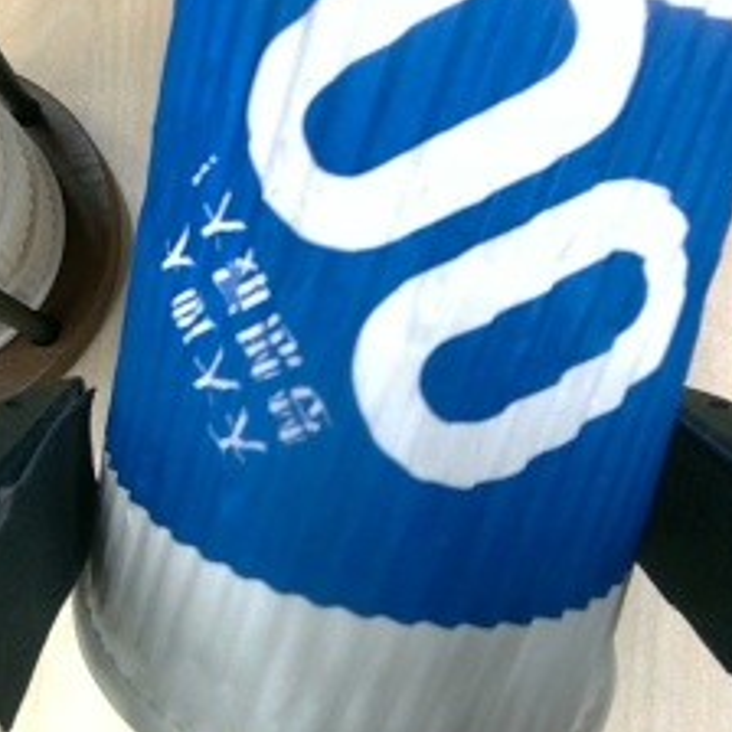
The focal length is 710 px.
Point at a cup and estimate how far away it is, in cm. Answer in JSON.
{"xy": [413, 312], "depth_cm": 5.4}
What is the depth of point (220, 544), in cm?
6.2
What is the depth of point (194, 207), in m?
0.057
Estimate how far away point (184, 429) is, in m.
0.062
